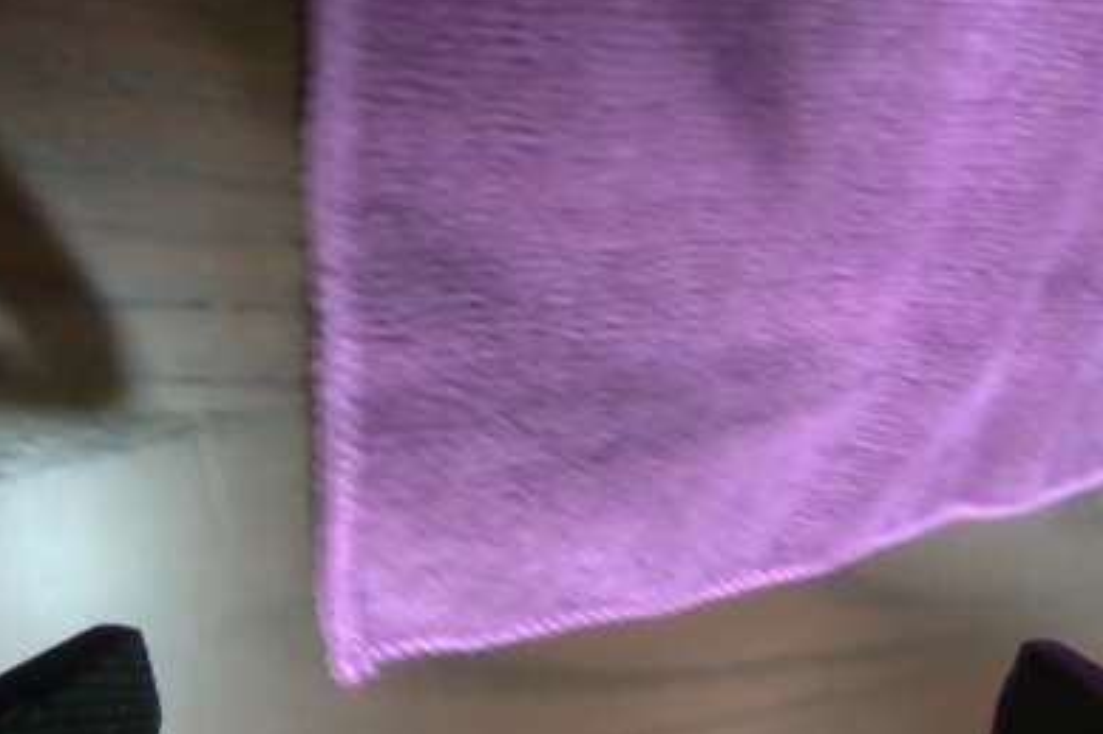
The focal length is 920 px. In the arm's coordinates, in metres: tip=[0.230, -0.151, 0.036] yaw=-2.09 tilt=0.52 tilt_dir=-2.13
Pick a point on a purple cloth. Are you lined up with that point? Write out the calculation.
Purple cloth: pixel (891, 188)
Where the gripper would land: (406, 471)
Error right in the picture ≈ 0.082 m
Error up in the picture ≈ 0.031 m
Picture right, in the arm's axes = (cos(yaw), sin(yaw)) = (cos(-2.09), sin(-2.09)) = (-0.496, -0.868)
Picture up, in the arm's axes = (-sin(yaw), cos(yaw)) = (0.868, -0.496)
Move = error right × picture right + error up × picture up = 0.082 × (-0.496, -0.868) + 0.031 × (0.868, -0.496) = (-0.014, -0.087) m
Goal = tip + move = (0.230, -0.151) + (-0.014, -0.087) = (0.216, -0.238) m
Distance to move = √((-0.014)² + (-0.087)²) = 0.088 m
Lined up (within 0.02 m)? 0.088 ≥ 0.02, so no
